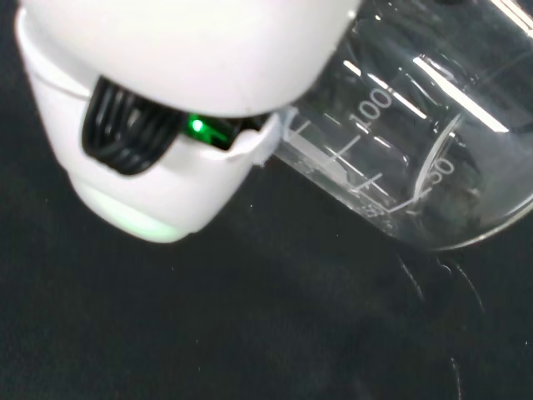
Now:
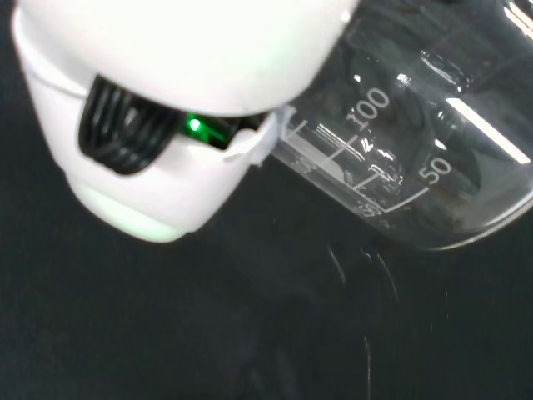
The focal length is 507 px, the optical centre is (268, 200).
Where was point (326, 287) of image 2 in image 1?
[402, 305]
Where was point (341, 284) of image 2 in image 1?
[419, 300]
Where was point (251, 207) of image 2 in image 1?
[312, 223]
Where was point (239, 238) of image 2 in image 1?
[302, 256]
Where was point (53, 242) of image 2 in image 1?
[114, 270]
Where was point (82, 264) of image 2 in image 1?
[143, 292]
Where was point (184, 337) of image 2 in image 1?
[252, 365]
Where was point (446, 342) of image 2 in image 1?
out of view
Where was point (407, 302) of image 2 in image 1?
[497, 316]
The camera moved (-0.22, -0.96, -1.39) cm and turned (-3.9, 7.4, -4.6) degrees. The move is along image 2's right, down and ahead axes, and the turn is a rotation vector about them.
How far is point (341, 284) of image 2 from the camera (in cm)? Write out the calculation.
Match in image 1: (419, 300)
Lens distortion: small
Corrected for the turn = (419, 300) rotated by (3.9, -7.4, 4.6) degrees = (342, 271)
Parallax in y = 271 - 284 = -13 px
Pixels from centre = 271 - 200 = 71 px
Depth = (focal length * move down - pixels from centre * move ahead) / parallax = (507 * (-0.96) - 71 * (-1.39)) / (-13) = (-486.72 - (-98.69)) / (-13) = -388.03 / (-13) = 29.8 cm
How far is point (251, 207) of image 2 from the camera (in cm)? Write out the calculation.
Match in image 1: (312, 223)
Lens distortion: small
Corrected for the turn = (312, 223) rotated by (3.9, -7.4, 4.6) degrees = (246, 189)
Parallax in y = 189 - 207 = -18 px
Pixels from centre = 189 - 200 = -11 px
Depth = (focal length * move down - pixels from centre * move ahead) / parallax = (507 * (-0.96) - (-11) * (-1.39)) / (-18) = (-486.72 - 15.29) / (-18) = -502.01 / (-18) = 27.9 cm
